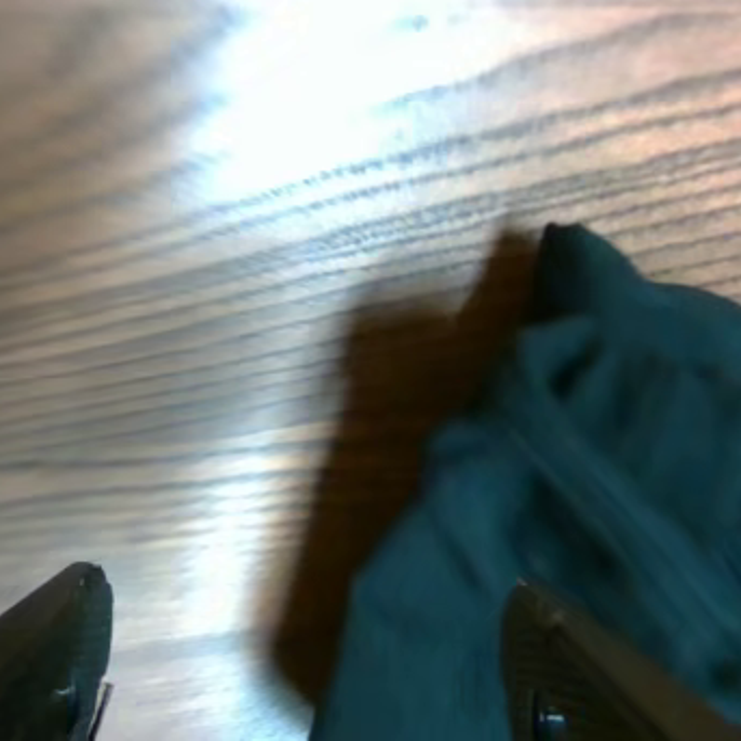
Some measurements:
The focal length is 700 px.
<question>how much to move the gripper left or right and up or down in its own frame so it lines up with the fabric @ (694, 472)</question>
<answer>0.098 metres right / 0.033 metres down</answer>
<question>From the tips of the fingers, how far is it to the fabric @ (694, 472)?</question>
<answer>0.129 metres</answer>
